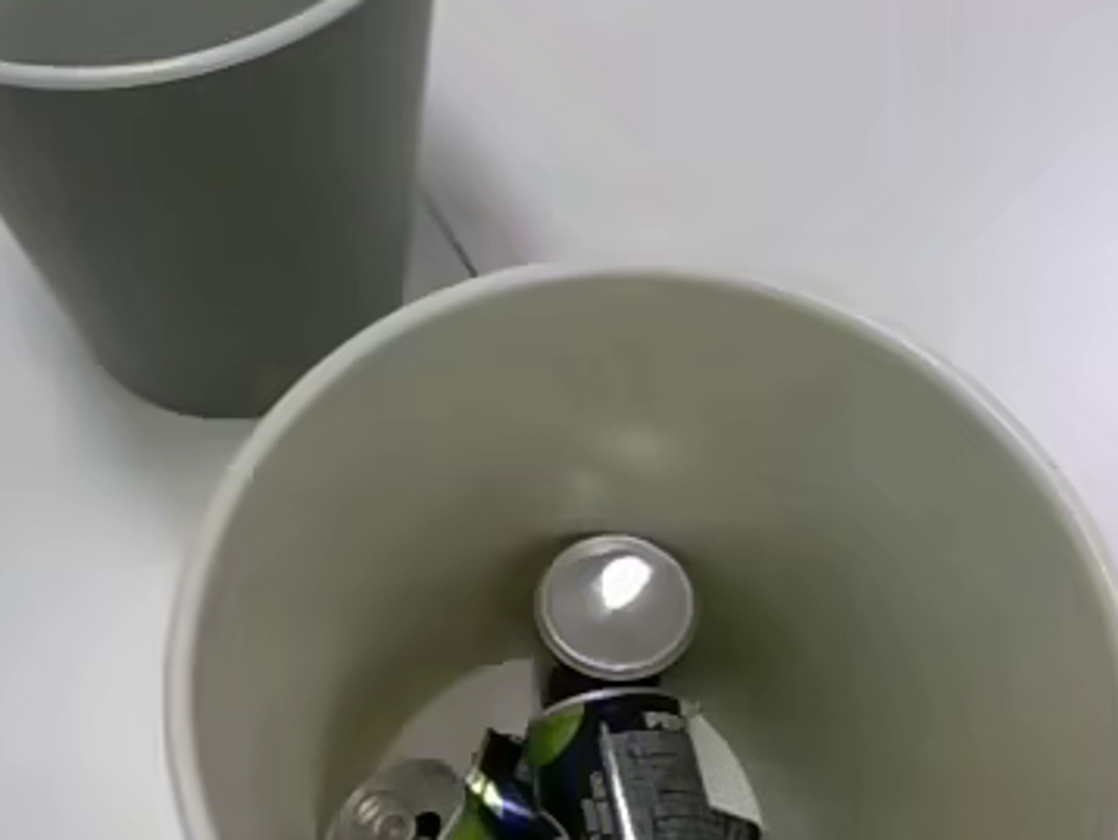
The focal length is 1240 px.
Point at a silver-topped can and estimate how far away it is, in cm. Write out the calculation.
Location: (610, 607)
Edge pixels: (535, 608), (694, 608)
Size in the image = 694 − 535 = 159 px
Physical size ≈ 5.0 cm
Distance from the camera = focal length × physical size ÷ size in the image = 1240 × 5.0 ÷ 159 = 39.0 cm
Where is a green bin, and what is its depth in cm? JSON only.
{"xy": [282, 504], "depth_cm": 30.9}
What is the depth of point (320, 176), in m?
0.414
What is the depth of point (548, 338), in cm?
32.1
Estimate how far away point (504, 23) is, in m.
0.626
